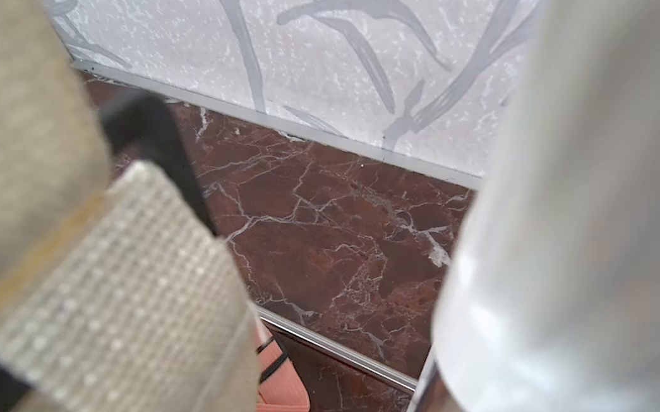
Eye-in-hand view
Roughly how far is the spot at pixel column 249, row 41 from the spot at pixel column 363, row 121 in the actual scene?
Straight-line distance, the spot at pixel column 249, row 41 to the spot at pixel column 363, row 121: 17.5 cm.

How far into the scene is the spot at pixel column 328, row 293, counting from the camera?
The z-distance from the camera to the spot at pixel column 328, row 293 is 46.2 cm.

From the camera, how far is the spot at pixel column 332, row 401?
The camera sees the spot at pixel column 332, row 401 at a depth of 39.4 cm.

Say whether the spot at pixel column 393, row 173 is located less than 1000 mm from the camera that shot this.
yep

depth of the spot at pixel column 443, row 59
The range from the camera to the spot at pixel column 443, row 59 is 47.4 cm.

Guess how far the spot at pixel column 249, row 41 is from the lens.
The spot at pixel column 249, row 41 lies at roughly 58.6 cm from the camera.

